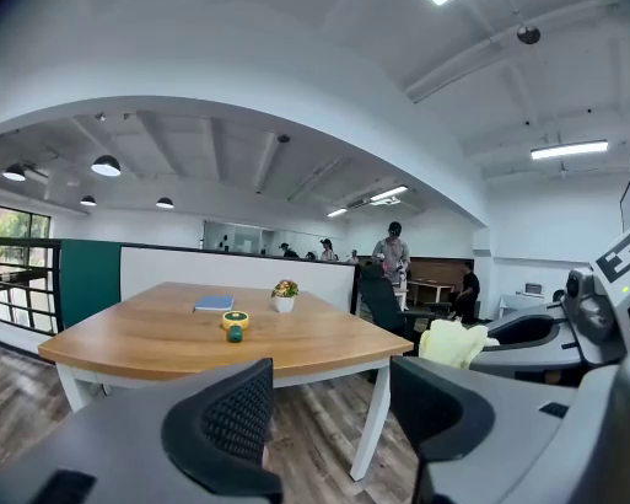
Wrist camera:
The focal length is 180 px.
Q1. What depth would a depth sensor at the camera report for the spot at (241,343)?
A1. About 0.45 metres

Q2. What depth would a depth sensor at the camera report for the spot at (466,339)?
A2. About 0.11 metres

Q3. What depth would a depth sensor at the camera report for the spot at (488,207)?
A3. About 3.25 metres

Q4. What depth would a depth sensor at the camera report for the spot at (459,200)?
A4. About 2.68 metres

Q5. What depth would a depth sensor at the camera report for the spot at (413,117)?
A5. About 2.20 metres

